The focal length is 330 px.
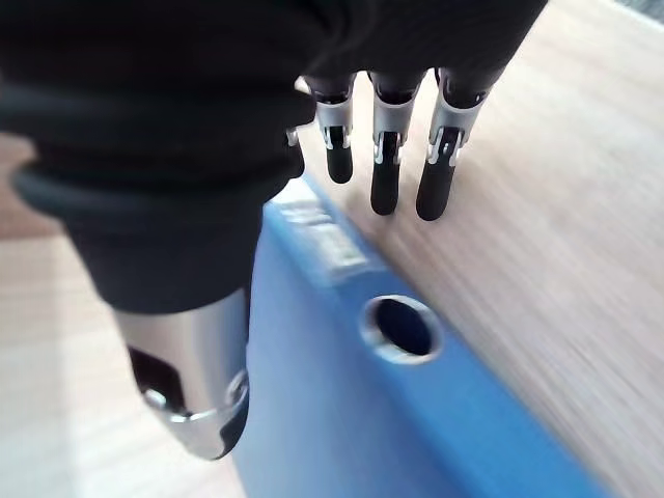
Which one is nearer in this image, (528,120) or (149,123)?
(149,123)

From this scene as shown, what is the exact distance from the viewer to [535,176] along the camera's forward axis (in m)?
0.148

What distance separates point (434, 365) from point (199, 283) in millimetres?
95

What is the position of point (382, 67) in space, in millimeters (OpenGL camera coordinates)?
(15, 46, -77)

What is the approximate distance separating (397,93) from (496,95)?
3.07 inches

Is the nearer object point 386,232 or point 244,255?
point 244,255

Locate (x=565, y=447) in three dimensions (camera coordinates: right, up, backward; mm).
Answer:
(86, -63, -112)

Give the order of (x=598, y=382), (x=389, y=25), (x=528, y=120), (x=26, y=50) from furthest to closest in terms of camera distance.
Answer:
(x=528, y=120)
(x=598, y=382)
(x=389, y=25)
(x=26, y=50)

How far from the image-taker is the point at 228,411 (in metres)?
0.110

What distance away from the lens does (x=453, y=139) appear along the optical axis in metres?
0.125

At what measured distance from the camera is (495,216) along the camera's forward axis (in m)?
0.151

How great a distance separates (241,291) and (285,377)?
0.135 metres

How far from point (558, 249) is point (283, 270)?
0.399 ft

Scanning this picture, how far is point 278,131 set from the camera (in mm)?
60

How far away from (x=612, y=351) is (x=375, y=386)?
0.084 metres

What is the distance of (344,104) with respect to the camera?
14.3 cm

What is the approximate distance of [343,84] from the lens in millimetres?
132

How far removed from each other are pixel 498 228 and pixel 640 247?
48mm

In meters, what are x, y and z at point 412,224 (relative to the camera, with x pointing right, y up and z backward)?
(0.050, 0.021, -0.171)

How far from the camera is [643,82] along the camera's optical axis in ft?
0.452

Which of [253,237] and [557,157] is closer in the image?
[253,237]

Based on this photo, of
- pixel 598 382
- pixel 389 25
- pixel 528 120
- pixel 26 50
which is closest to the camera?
pixel 26 50

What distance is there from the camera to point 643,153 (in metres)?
0.130
